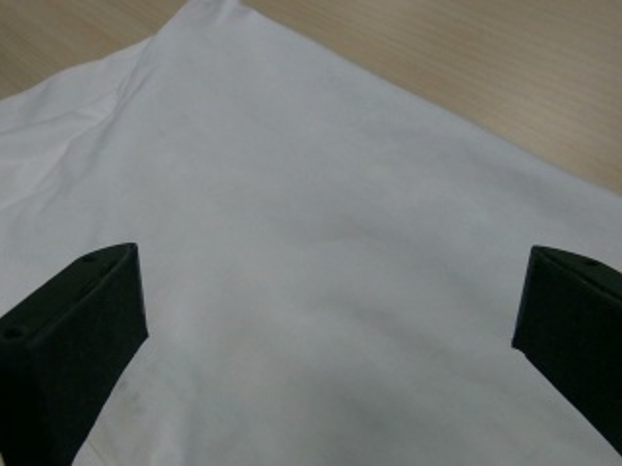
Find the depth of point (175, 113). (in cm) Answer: 21.3cm
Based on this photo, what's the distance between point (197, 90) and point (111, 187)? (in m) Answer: 0.075m
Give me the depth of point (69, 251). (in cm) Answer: 16.4cm
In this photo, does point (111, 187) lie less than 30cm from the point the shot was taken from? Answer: yes
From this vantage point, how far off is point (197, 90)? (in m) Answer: 0.225m
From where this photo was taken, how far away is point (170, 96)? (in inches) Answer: 8.7in
